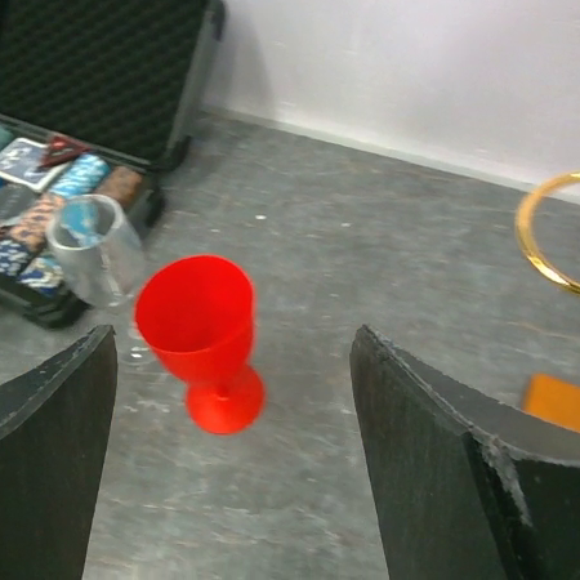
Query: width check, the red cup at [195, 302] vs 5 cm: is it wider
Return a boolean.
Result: true
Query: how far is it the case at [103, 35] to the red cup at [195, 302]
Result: ~41.5 cm
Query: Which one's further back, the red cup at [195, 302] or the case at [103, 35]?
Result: The case, it's more distant.
